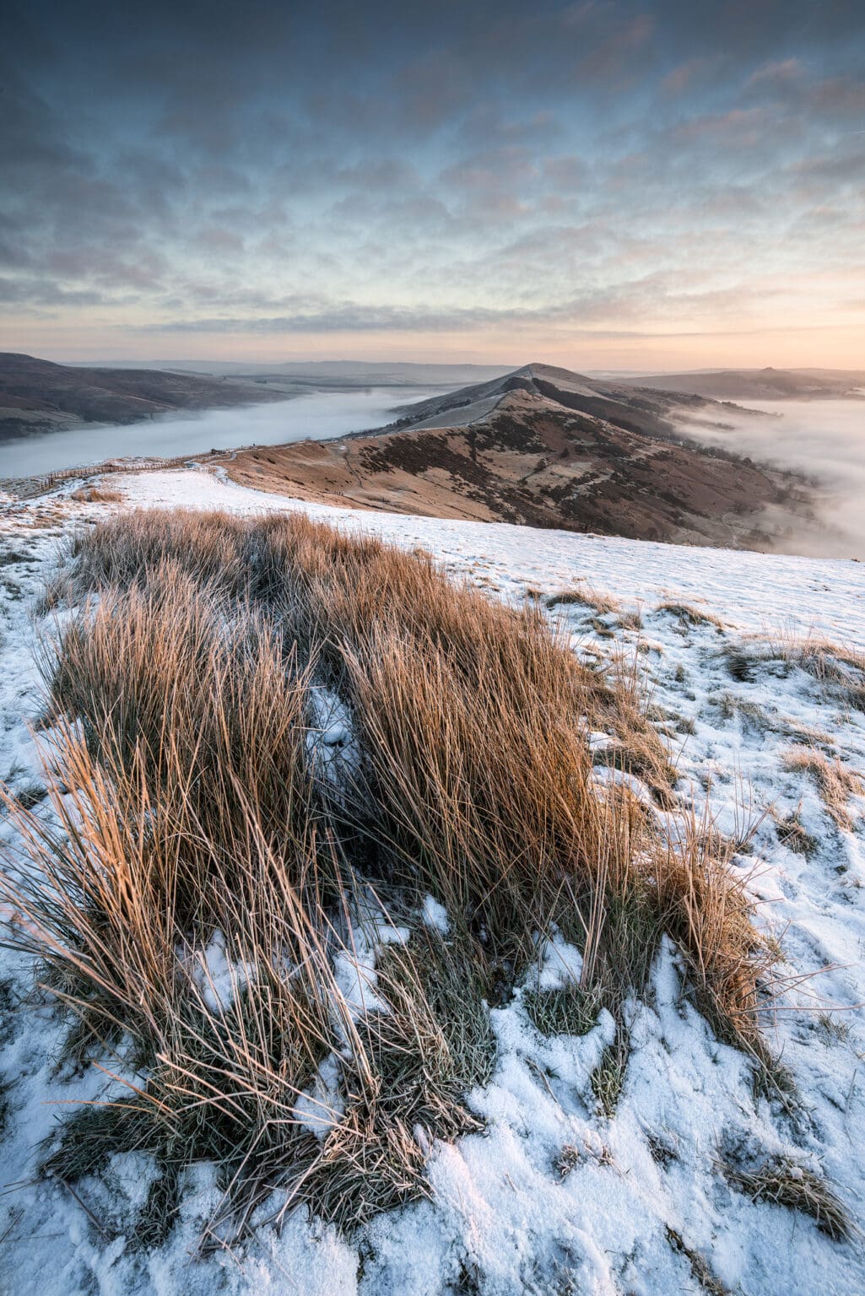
Along the camera's viewing axis, the grass clump near column 792, row 1192 is 110.0 cm out.
The point at column 306, row 1012 and the grass clump near column 792, row 1192 are 91.2 cm apart.
The depth of the point at column 609, row 992 is 115.0 cm.
Relative to the camera, the point at column 657, row 969 sits at a depth of 116.4 cm.
Going straight from the point at column 657, row 969 to the point at column 609, row 992 covers 10.1 cm.
Measured from the camera, the point at column 306, row 1012 is 112.2 cm away.
